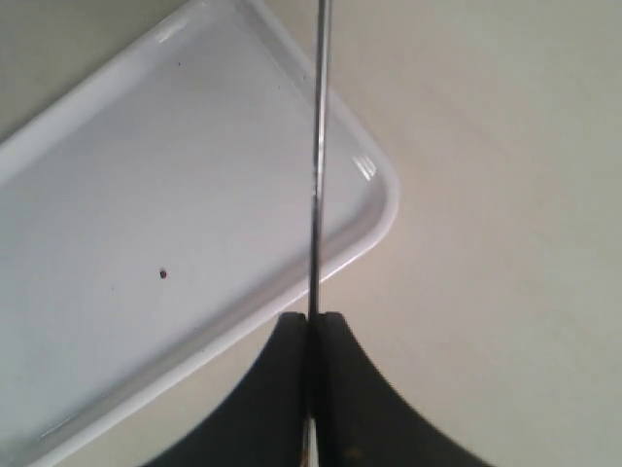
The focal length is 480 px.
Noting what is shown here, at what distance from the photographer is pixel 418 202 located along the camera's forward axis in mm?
226

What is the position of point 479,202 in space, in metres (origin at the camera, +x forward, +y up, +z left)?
(0.217, 0.005, -0.077)

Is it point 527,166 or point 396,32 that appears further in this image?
point 396,32

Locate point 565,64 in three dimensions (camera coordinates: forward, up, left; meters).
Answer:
(0.224, 0.069, -0.118)

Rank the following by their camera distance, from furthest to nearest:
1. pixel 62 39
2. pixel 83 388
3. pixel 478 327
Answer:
pixel 62 39 → pixel 83 388 → pixel 478 327

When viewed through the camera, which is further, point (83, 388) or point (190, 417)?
point (83, 388)

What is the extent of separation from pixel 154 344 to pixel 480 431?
15.8 cm

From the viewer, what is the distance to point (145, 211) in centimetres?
27.0

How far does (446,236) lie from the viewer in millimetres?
217

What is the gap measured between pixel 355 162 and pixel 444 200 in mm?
47

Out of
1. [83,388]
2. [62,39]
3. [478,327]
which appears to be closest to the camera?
[478,327]

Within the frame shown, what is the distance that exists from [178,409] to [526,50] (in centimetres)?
24.1

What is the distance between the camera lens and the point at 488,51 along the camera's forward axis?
9.36 inches

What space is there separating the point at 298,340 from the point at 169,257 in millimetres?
174

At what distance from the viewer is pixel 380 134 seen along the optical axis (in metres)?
0.242

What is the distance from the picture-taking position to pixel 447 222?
0.219 metres

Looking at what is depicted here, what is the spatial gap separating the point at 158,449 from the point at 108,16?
0.894ft

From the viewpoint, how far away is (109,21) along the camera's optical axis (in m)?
0.326

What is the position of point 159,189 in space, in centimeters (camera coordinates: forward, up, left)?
(27.1, 1.4, 8.5)

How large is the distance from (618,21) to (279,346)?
226 mm

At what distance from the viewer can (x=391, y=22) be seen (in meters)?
0.259

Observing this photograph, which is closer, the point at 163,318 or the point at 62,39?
the point at 163,318

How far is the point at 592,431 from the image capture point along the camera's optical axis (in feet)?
0.592
